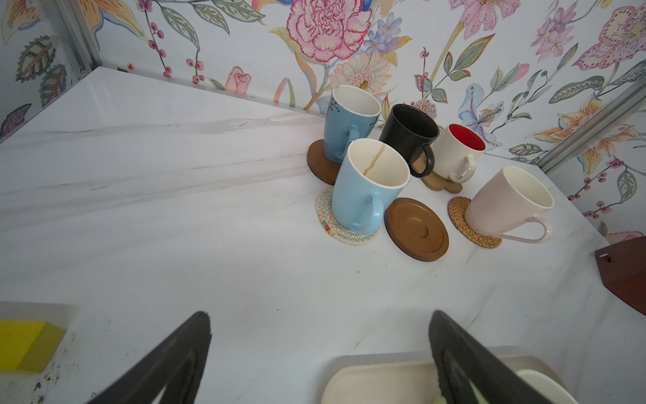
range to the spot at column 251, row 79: 19.5 in.
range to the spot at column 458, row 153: 17.1 in.
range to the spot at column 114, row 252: 9.4 in.
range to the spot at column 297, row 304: 10.2 in.
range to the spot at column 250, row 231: 11.7 in.
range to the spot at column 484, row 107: 23.2 in.
